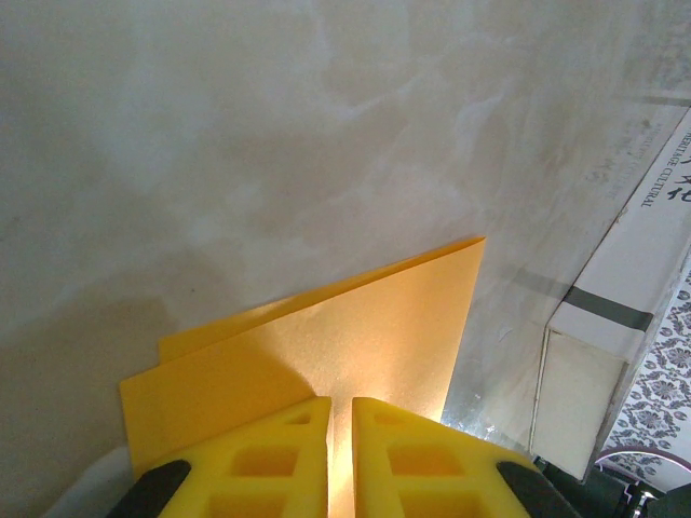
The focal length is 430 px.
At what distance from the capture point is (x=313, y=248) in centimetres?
7.4

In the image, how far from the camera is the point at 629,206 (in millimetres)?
268

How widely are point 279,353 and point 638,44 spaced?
194 mm

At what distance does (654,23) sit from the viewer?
17.7 cm

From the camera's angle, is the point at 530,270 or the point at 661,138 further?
the point at 661,138

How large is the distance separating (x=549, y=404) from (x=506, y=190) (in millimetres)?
200

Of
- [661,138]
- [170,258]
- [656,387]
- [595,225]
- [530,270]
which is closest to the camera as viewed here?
[170,258]

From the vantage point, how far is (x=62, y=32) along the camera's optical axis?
0.04m

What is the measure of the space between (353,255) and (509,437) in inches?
9.14

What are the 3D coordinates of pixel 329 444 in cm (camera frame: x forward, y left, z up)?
(9.4, 0.2, -4.0)

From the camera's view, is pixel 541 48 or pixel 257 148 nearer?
pixel 257 148

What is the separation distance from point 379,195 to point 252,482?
0.05 m

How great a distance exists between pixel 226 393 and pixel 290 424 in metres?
0.01

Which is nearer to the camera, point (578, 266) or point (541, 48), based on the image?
point (541, 48)

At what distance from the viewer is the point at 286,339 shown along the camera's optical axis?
7.6cm

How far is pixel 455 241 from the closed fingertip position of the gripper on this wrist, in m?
0.05

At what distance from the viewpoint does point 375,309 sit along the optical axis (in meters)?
0.09

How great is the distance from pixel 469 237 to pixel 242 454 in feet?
0.27

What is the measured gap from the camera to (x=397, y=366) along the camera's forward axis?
0.365 ft

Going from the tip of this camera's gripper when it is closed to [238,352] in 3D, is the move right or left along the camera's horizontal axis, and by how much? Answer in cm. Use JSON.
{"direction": "left", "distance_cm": 1.7}

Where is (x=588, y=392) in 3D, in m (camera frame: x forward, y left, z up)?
(0.234, -0.139, -0.072)

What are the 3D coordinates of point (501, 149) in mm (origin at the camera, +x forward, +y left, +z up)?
(113, -44, 30)

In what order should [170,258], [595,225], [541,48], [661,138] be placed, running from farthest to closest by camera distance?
[661,138] > [595,225] > [541,48] > [170,258]

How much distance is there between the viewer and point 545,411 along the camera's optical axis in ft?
0.91

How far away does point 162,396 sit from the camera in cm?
6.1

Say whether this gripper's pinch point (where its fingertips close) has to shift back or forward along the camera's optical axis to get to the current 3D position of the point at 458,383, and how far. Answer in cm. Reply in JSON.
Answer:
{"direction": "forward", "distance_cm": 6.1}

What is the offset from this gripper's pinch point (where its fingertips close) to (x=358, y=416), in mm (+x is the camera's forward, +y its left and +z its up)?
(-14, -3, 5)
